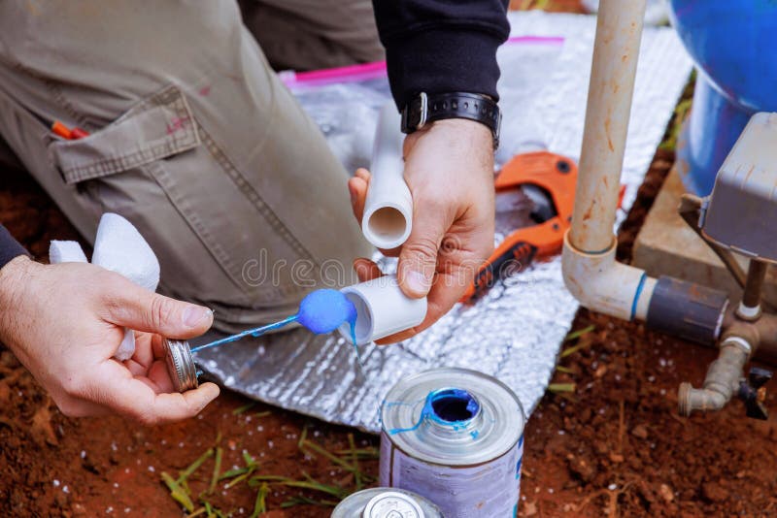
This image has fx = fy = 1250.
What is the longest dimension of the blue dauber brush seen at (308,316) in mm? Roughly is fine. 94 millimeters
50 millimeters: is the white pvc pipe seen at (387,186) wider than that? no
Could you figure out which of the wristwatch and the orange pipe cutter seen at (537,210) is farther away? the orange pipe cutter
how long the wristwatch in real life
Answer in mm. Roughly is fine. 62 millimeters
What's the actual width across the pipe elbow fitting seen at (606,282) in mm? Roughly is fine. 48 millimeters
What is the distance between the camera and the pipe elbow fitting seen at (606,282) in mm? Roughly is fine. 844 millimeters
